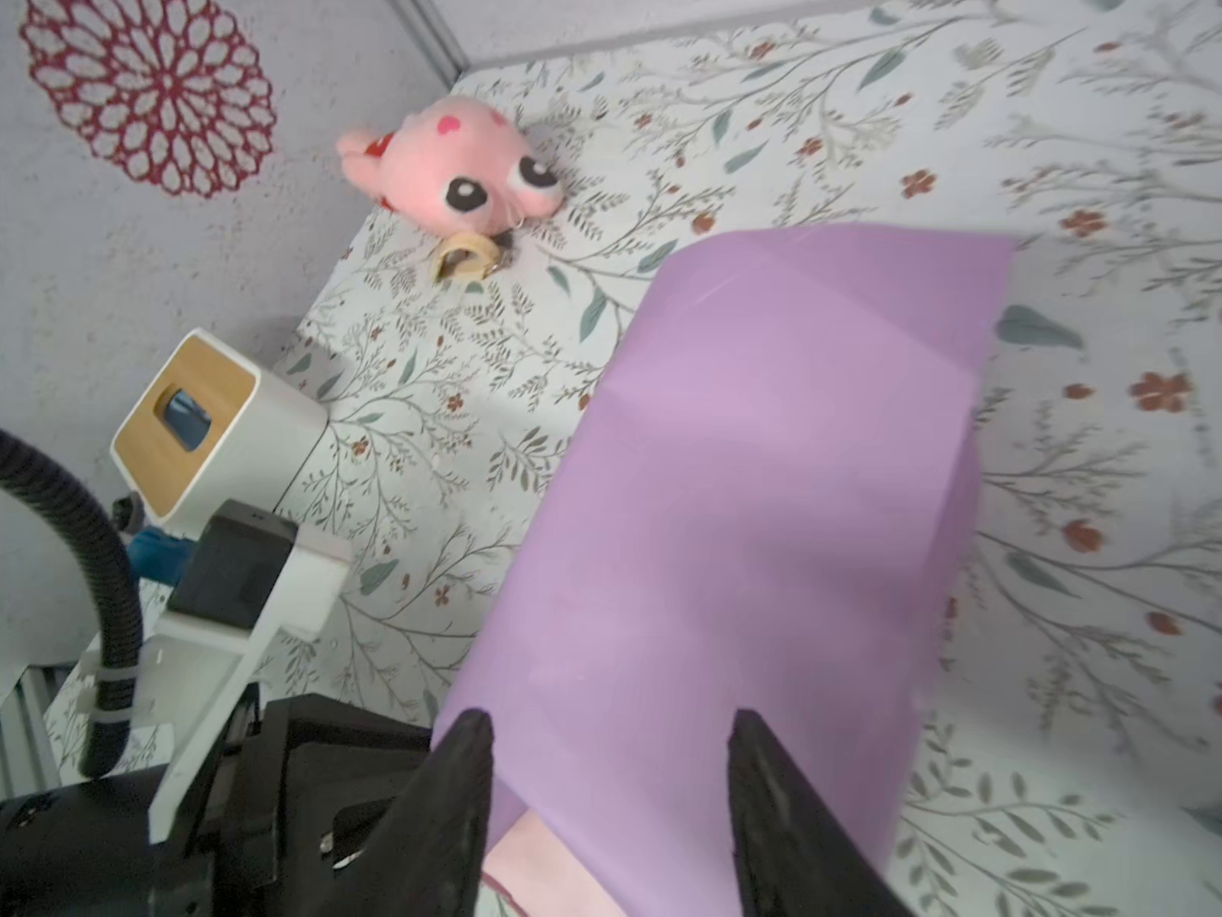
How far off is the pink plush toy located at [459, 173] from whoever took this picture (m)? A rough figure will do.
Roughly 0.35 m from the viewpoint.

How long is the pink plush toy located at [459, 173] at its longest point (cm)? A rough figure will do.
close to 12 cm

